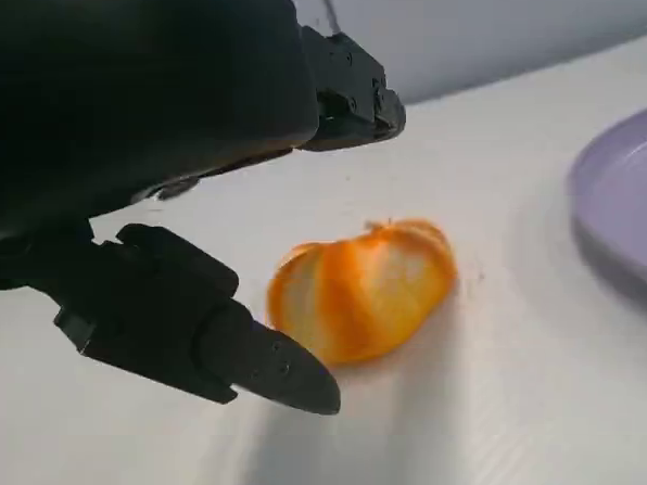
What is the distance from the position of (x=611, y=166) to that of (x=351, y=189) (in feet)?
0.611

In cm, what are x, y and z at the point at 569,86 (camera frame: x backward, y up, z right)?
(-38.1, 14.1, 22.1)

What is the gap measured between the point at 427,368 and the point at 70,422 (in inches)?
8.65

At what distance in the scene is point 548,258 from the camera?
233 mm

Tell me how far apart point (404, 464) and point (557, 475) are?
0.056 meters

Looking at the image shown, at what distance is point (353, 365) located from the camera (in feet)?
0.728

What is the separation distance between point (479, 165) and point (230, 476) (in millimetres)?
268

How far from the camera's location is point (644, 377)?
167 millimetres

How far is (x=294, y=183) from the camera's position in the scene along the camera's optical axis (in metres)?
0.408

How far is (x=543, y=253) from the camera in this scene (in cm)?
23.8

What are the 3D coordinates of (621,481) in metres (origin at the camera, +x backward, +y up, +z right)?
(-0.143, -0.082, 0.101)

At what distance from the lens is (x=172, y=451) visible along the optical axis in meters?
0.217

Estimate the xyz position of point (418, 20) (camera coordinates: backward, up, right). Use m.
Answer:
(-0.423, 0.222, 0.094)

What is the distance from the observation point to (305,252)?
231 millimetres

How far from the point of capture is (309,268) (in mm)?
216

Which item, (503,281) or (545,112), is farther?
(545,112)

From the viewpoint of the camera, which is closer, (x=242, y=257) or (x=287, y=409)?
(x=287, y=409)

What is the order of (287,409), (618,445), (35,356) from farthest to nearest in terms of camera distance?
1. (35,356)
2. (287,409)
3. (618,445)

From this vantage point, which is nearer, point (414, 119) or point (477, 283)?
point (477, 283)

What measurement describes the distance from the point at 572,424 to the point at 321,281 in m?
0.119

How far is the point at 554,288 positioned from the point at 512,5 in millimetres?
316

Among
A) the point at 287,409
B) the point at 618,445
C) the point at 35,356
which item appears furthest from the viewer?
the point at 35,356

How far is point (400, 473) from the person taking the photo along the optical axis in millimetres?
170
